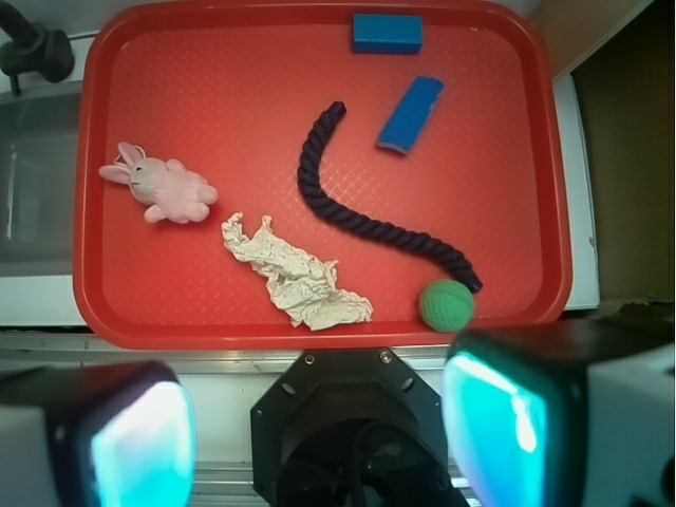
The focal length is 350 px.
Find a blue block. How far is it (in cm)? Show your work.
Position in the image: (388, 33)
Endpoints: (352, 33), (423, 35)
Apparent span = √((423 - 352)² + (35 - 33)²) = 71 px
True span ≈ 6.2 cm
Distance from the camera = focal length × true span / apparent span = 350 × 6.2 / 71 = 30.6 cm
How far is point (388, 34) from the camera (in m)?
0.29
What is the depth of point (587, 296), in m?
0.30
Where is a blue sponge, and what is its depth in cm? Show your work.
Position in the image: (411, 115)
Endpoints: (392, 149), (431, 77)
Apparent span = √((431 - 392)² + (149 - 77)²) = 82 px
True span ≈ 6.9 cm
Distance from the camera = focal length × true span / apparent span = 350 × 6.9 / 82 = 29.5 cm
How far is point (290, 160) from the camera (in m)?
0.29
